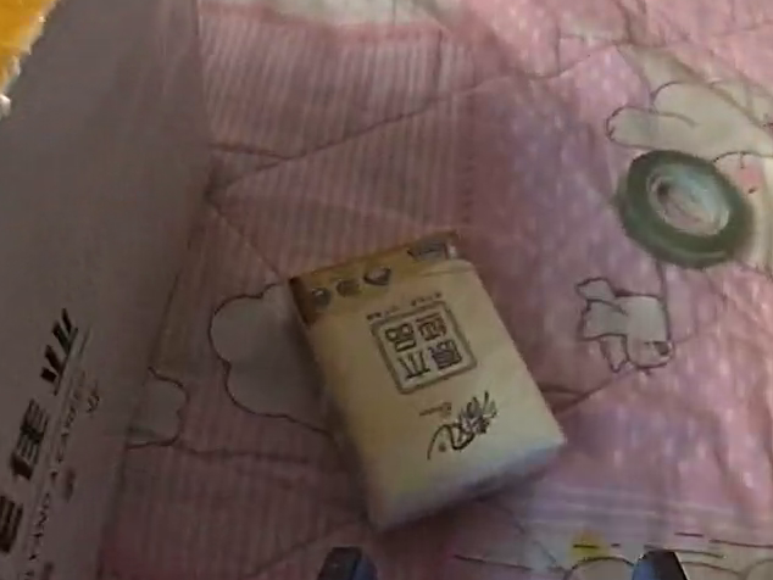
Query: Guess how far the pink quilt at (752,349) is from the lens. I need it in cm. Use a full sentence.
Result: Looking through the camera, the pink quilt at (752,349) is about 25.4 centimeters away.
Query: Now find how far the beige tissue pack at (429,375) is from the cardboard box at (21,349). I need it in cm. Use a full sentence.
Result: The distance separating the cardboard box at (21,349) and the beige tissue pack at (429,375) is roughly 10.7 centimeters.
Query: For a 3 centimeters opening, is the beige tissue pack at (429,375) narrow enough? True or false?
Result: False
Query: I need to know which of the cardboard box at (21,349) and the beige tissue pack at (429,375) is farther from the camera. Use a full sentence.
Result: Between the cardboard box at (21,349) and the beige tissue pack at (429,375), the more distant from the lens is the beige tissue pack.
